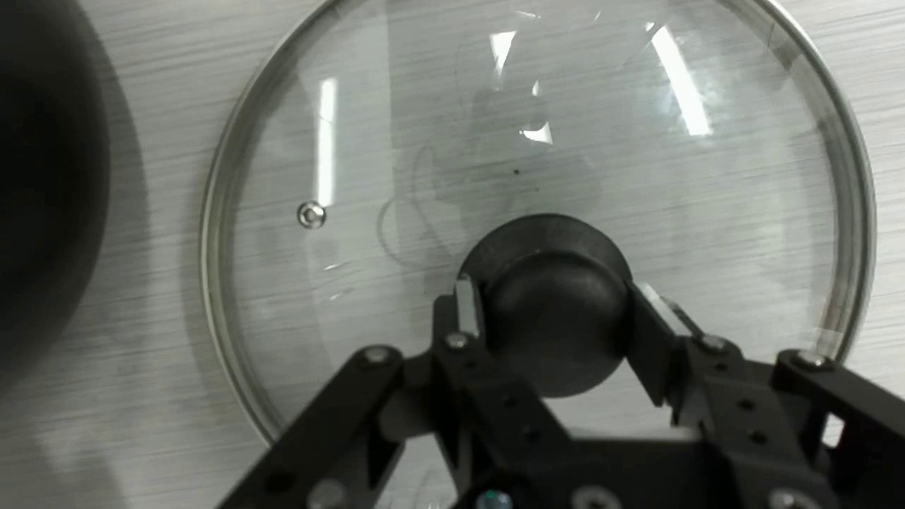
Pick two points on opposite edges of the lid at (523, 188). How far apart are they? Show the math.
True span ≈ 25.1 cm
Edge pixels: (202, 234), (861, 140)
Span in the image = √((861 − 202)² + (234 − 140)²) = 666 px
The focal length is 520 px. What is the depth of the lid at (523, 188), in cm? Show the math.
Depth = focal length × true span ÷ span in the image = 520 × 25.1 ÷ 666 = 19.6 cm
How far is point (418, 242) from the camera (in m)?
0.211
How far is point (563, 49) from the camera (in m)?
0.192
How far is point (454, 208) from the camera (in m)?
0.207
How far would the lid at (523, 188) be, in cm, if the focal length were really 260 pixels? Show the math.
Depth = focal length × true span ÷ span in the image = 260 × 25.1 ÷ 666 = 9.8 cm
